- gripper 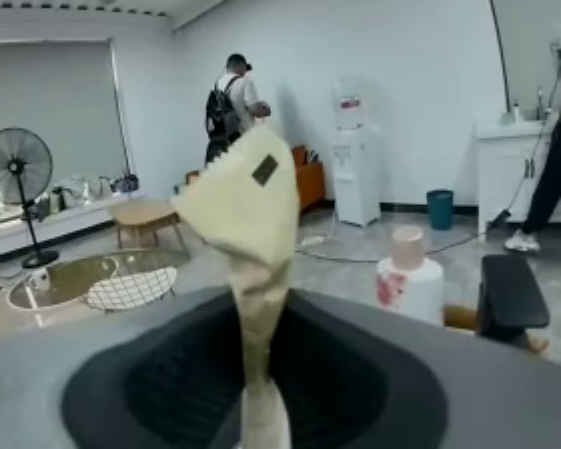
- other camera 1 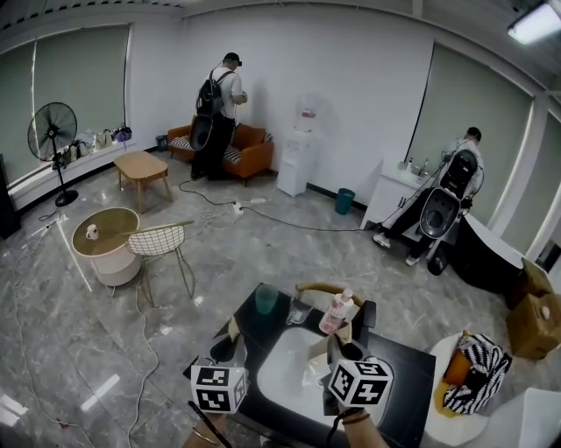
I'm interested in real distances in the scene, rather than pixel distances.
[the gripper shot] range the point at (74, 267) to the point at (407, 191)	2.71 m
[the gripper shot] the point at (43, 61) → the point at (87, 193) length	1.84 m
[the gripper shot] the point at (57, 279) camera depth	1.37 m
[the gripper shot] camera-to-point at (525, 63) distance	1.81 m
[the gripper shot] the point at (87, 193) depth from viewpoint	3.54 m
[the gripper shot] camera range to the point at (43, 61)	2.80 m
